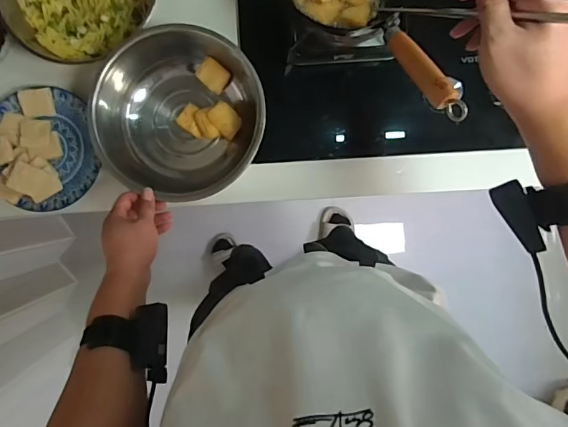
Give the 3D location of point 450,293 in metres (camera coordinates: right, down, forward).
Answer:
(0.637, 0.305, 1.718)

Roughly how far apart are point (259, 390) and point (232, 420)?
31 mm

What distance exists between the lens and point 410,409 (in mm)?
274

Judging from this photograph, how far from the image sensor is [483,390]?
289 mm

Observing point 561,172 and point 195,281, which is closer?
point 561,172

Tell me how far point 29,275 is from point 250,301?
1.121 meters

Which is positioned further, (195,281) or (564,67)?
(195,281)

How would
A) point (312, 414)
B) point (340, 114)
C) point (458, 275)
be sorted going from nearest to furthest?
1. point (312, 414)
2. point (340, 114)
3. point (458, 275)

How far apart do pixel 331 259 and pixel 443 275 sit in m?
1.210

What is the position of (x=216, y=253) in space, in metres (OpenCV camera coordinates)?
(-0.242, 0.139, 1.493)

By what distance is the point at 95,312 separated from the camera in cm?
49.7

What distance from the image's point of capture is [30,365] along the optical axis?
127.7 cm

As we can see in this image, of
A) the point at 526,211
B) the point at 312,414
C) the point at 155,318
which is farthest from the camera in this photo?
the point at 155,318

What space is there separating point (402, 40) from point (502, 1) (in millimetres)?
170

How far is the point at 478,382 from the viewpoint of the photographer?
29.7 cm

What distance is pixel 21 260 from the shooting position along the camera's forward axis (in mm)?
1220

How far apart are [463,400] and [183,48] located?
0.558 m

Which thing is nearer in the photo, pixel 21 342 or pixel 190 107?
pixel 190 107

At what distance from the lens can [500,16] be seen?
377mm

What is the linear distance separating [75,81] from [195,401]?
1.943ft

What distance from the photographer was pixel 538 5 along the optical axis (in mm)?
371

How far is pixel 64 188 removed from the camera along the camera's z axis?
0.679 m

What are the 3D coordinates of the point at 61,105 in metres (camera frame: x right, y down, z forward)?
(-0.373, -0.181, 0.670)
